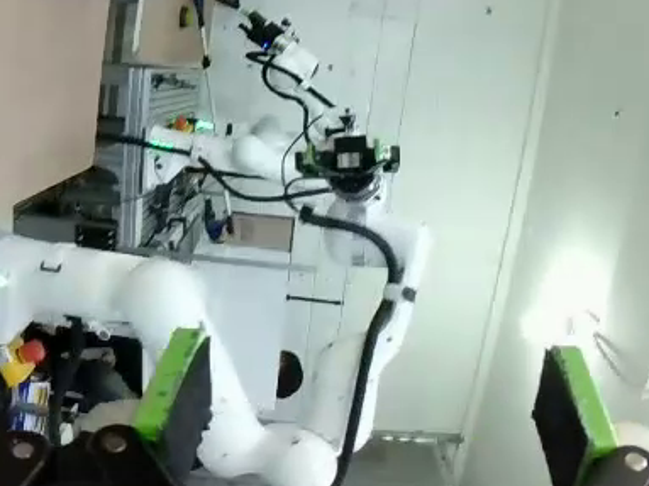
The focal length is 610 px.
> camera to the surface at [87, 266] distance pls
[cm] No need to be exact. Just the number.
89
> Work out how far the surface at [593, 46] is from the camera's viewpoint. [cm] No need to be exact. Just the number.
275
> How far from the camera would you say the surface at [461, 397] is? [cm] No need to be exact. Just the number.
382
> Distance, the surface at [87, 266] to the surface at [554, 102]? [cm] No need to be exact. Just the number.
290
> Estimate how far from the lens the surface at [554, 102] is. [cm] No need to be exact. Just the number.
315
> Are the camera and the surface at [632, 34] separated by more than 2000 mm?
yes
